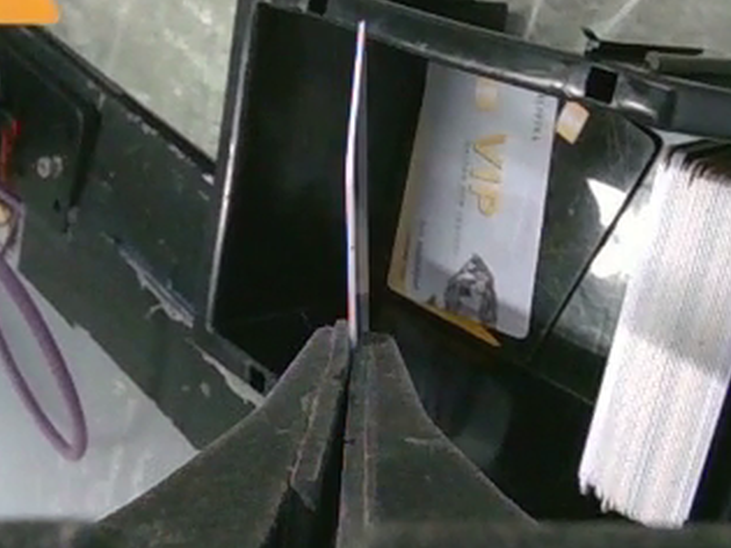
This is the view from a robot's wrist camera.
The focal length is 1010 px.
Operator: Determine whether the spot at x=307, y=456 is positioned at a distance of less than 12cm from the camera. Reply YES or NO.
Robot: YES.
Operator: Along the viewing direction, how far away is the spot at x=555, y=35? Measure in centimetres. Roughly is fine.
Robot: Around 30cm.
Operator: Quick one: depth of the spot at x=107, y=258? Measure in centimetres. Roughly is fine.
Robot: Around 50cm.
